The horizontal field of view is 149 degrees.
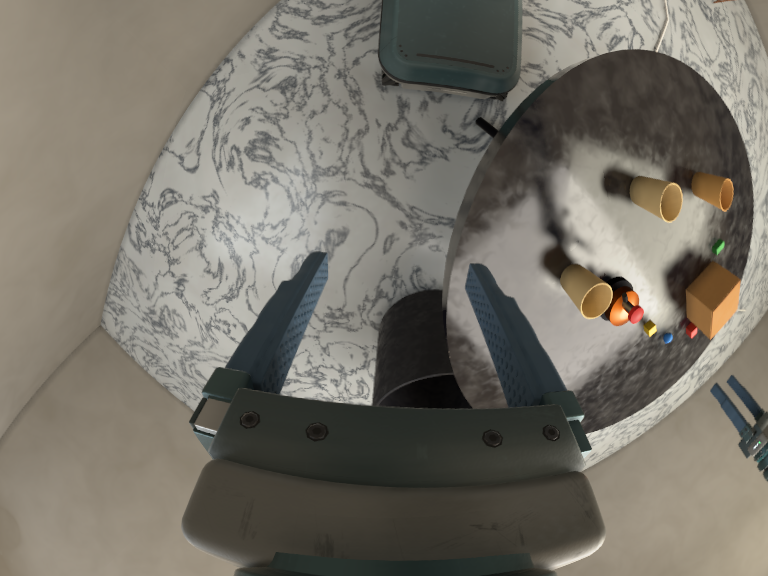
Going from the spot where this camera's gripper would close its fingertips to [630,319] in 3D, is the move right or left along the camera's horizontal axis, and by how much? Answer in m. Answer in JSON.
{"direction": "right", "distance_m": 0.450}

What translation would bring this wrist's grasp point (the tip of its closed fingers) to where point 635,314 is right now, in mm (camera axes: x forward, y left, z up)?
(230, -455, -59)

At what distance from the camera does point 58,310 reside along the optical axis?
35.87 inches

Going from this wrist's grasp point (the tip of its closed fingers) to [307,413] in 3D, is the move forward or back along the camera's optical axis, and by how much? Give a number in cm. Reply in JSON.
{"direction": "back", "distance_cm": 11.0}

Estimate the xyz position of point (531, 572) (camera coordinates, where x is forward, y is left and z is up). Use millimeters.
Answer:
(25, -22, -42)

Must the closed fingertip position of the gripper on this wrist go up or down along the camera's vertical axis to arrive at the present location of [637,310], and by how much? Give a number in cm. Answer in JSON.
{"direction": "down", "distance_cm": 5.2}

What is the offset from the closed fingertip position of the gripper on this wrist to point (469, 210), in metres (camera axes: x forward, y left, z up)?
(0.270, -0.127, 0.112)

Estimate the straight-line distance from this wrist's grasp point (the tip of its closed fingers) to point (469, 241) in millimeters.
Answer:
329

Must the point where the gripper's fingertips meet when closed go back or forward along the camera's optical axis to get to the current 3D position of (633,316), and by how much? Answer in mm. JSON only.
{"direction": "forward", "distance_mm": 233}

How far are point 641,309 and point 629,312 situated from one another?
26 mm

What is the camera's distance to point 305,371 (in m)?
1.654

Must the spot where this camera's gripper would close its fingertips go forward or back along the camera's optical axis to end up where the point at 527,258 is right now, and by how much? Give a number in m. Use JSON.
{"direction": "forward", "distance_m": 0.302}

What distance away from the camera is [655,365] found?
1.973 ft

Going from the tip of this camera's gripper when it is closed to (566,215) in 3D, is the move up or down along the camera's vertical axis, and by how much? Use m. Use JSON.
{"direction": "up", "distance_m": 0.115}

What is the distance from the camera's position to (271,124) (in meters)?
1.018

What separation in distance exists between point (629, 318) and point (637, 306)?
28 millimetres

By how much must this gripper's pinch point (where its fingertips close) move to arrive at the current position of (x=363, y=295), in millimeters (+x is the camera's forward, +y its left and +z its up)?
(1219, 105, -46)

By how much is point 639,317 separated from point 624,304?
0.044m

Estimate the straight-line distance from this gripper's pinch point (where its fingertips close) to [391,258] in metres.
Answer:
1.130

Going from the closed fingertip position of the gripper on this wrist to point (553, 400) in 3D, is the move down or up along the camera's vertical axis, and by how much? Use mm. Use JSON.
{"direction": "down", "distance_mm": 44}
